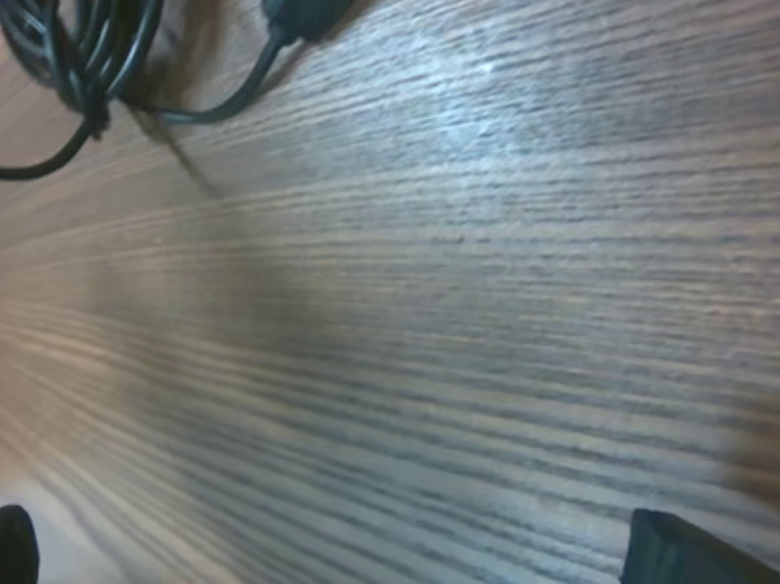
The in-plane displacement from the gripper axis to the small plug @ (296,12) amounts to 1 centimeter left and 7 centimeters up.
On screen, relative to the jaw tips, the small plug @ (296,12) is higher.
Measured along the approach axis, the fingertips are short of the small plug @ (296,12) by 9 centimeters.
